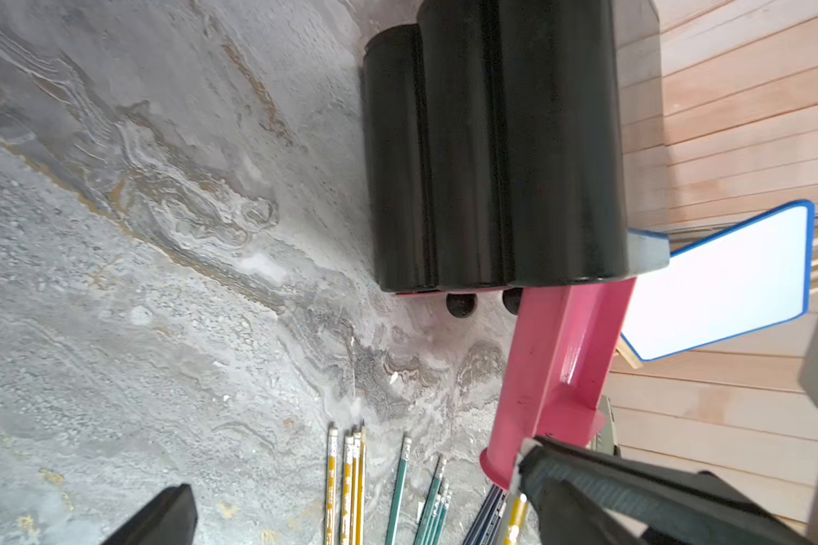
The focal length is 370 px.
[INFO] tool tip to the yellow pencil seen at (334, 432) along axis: 6 in.
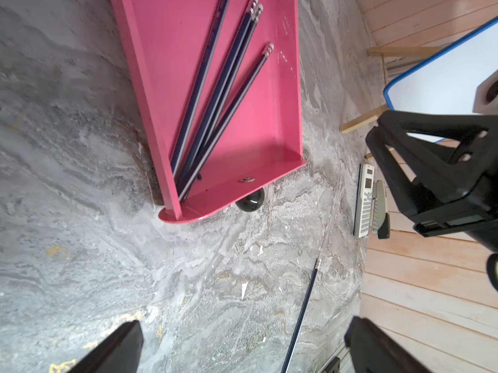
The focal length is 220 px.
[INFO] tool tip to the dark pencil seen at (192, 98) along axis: 5 in.
